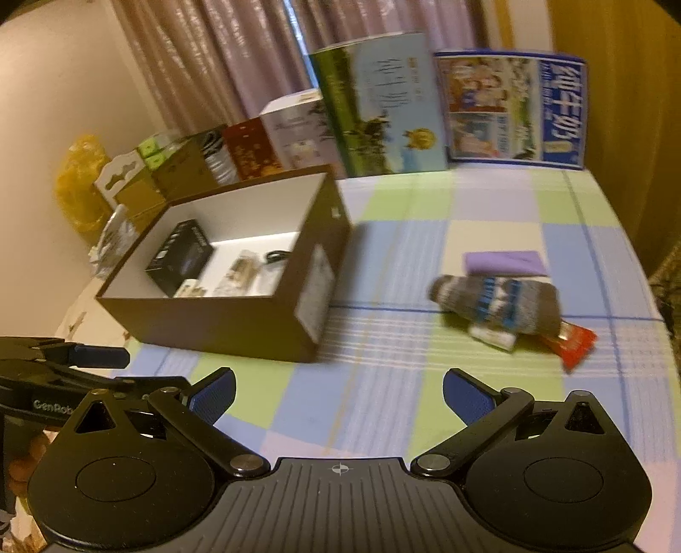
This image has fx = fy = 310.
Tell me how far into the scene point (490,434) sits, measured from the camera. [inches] 2.6
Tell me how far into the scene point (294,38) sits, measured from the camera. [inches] 42.6
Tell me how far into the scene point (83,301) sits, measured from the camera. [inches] 49.2
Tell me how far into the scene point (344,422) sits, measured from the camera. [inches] 11.6
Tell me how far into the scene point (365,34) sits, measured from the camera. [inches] 40.8
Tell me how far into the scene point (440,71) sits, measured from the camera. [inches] 17.1
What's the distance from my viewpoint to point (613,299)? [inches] 11.1
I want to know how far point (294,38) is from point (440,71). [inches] 42.2
